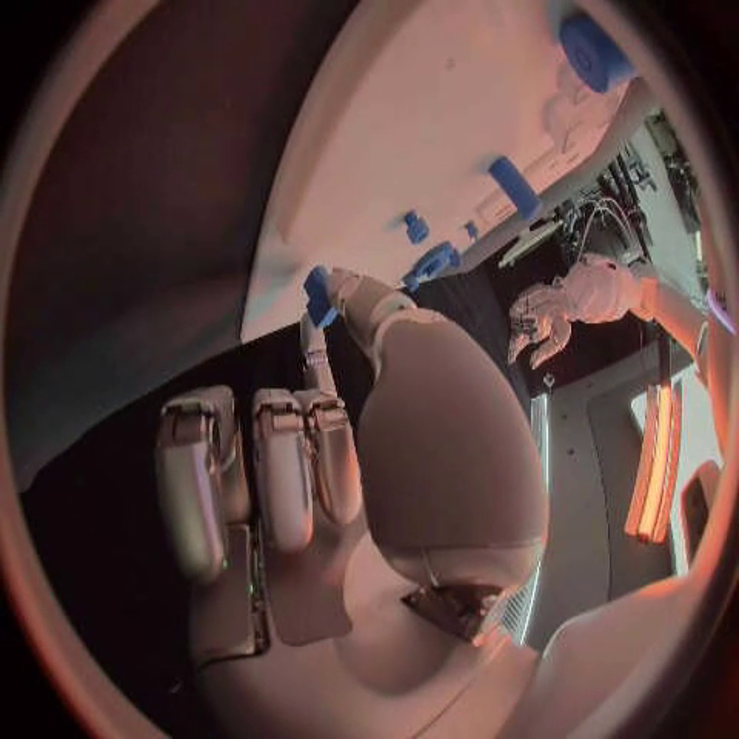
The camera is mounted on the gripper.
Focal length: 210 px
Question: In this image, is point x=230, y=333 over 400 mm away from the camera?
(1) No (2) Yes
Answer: 1

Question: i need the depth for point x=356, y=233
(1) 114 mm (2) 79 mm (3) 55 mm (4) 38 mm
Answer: 1

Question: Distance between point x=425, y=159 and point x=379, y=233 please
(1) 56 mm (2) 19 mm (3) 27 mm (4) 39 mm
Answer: 1

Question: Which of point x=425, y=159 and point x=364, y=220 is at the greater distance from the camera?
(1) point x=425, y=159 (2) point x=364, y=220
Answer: 2

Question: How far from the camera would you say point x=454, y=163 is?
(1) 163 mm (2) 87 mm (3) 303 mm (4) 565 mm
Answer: 2

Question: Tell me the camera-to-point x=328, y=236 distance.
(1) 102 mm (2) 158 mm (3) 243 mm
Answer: 1

